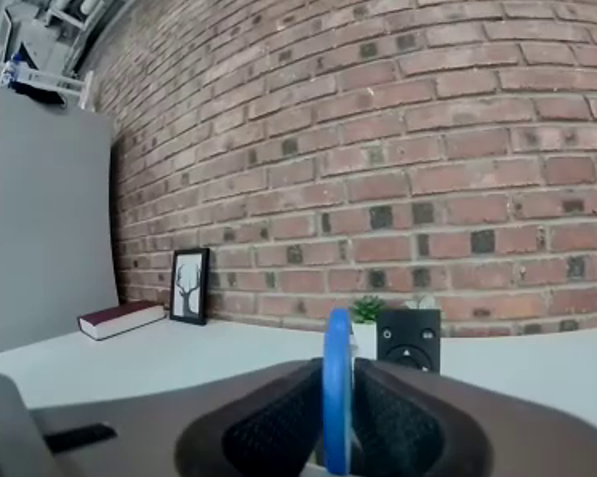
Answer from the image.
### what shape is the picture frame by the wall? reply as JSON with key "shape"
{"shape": "rectangular"}

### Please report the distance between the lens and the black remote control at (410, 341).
13 centimeters.

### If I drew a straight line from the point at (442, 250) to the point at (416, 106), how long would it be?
27 centimeters.

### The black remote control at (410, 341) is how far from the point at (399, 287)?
31 centimeters.

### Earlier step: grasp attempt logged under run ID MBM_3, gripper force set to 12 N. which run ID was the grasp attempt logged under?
Run ID MBM_3

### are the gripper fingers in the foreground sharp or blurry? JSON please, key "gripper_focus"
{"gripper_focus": "blurry"}

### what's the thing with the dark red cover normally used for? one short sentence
It's a book, so it's normally used for reading.

